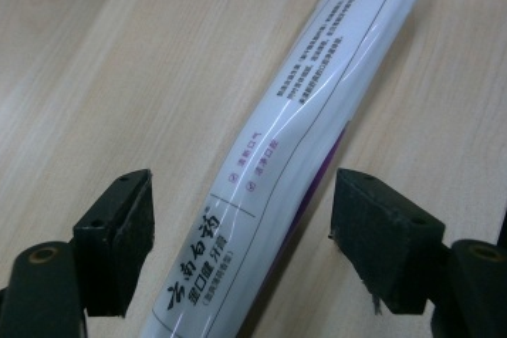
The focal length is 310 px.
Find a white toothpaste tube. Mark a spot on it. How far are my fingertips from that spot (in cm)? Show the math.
Where the fingertips would meet: pixel (246, 188), depth ~ 11.4 cm
White toothpaste tube: pixel (286, 142), depth ~ 10.8 cm
Forward = object depth - fingertip depth = 10.8 - 11.4 = -0.6 cm
Right of the fingertips ~ 1.3 cm
Down from the fingertips ~ -1.6 cm
Straight-line distance = sqrt(forward**2 + right**2 + down**2) = sqrt((-0.6)**2 + 1.3**2 + (-1.6)**2) = 2.1 cm
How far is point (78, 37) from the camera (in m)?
0.17
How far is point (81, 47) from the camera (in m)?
0.17
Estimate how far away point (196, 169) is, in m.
0.14
